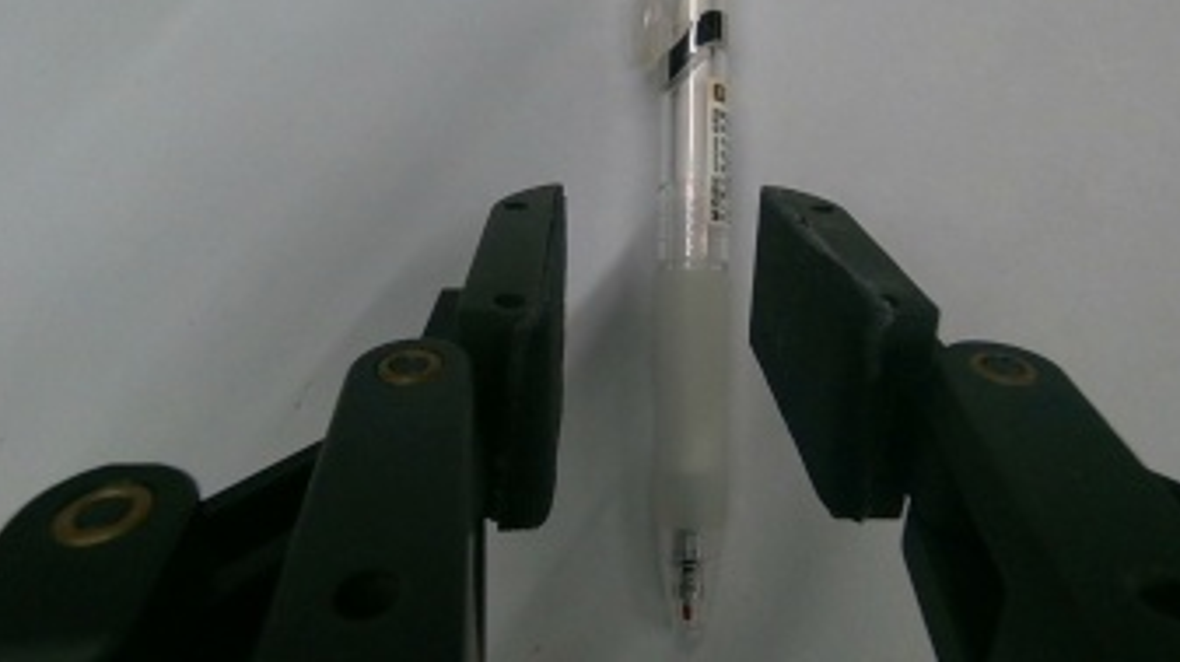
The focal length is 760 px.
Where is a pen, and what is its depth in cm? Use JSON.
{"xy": [698, 506], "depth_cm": 11.7}
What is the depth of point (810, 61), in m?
0.13
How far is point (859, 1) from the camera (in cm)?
13.6
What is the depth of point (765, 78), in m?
0.13
